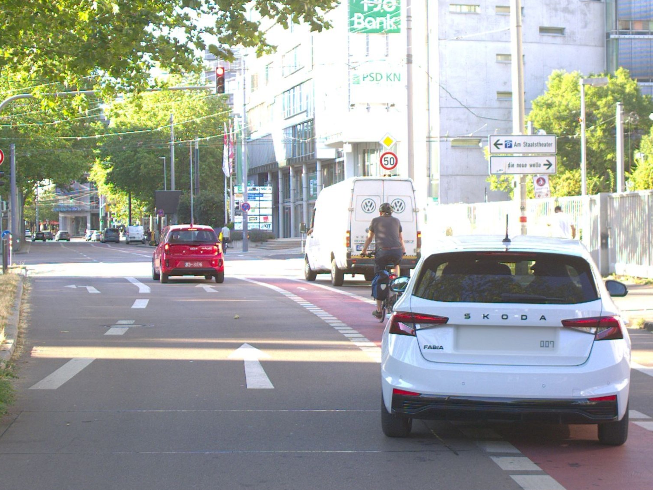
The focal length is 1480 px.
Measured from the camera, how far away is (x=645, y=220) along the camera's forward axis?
3342 cm

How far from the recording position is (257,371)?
1504 centimetres

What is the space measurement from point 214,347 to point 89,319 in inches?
218

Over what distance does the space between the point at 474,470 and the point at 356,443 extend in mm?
1233

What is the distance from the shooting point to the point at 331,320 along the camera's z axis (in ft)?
73.9

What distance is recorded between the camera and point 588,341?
9.53m

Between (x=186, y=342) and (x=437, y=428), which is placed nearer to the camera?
(x=437, y=428)

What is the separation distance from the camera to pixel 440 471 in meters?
9.20

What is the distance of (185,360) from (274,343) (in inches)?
99.1

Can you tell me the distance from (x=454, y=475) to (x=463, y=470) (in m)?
0.18

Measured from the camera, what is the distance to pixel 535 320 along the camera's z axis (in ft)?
31.3

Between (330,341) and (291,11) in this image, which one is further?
(291,11)

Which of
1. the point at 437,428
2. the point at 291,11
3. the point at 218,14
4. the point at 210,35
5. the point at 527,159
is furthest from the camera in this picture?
the point at 527,159

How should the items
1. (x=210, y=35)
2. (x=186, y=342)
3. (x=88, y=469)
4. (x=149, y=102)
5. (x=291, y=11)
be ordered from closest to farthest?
(x=88, y=469)
(x=186, y=342)
(x=210, y=35)
(x=291, y=11)
(x=149, y=102)

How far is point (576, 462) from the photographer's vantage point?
9.62 m

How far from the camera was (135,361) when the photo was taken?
15.9 metres

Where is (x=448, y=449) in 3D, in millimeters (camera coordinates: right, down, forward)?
(830, 1379, 10061)

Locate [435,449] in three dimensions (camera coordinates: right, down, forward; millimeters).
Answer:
(733, 1371, 9994)

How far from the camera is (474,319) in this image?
9.53 metres

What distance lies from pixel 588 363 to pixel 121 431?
341cm

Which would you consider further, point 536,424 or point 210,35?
point 210,35

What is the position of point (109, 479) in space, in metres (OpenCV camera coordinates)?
(-1.28, 1.38, 8.75)

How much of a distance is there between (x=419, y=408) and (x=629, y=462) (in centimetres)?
141
